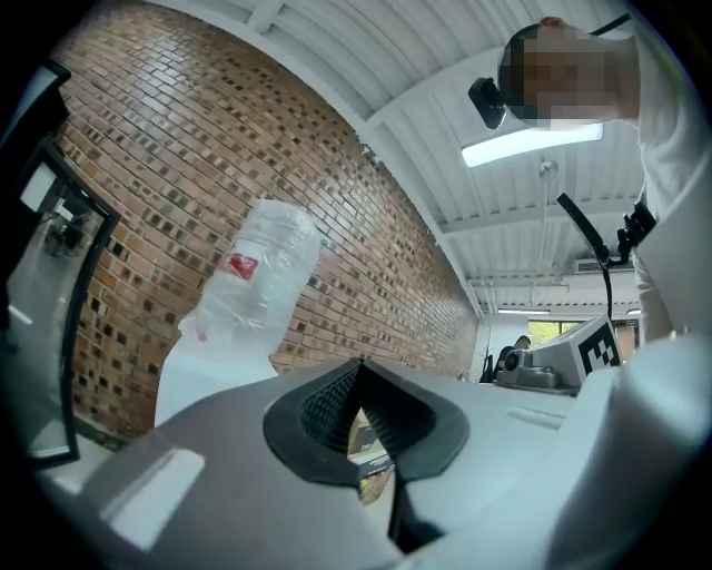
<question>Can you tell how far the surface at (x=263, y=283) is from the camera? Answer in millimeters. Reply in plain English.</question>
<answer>The z-distance from the camera to the surface at (x=263, y=283) is 359 millimeters.</answer>
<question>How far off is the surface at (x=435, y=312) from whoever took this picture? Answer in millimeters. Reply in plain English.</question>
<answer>Seen from the camera, the surface at (x=435, y=312) lies at a depth of 1883 millimeters.</answer>
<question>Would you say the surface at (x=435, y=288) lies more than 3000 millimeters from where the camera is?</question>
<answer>no</answer>
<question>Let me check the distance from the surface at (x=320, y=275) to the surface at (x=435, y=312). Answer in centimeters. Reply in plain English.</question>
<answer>Between the surface at (x=320, y=275) and the surface at (x=435, y=312), the distance is 155.2 centimeters.</answer>
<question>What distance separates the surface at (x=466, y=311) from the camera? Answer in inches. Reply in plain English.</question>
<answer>Looking through the camera, the surface at (x=466, y=311) is about 119.0 inches away.</answer>
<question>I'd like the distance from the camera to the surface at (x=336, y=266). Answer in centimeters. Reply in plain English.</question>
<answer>From where the picture was taken, the surface at (x=336, y=266) is about 94.9 centimeters away.</answer>
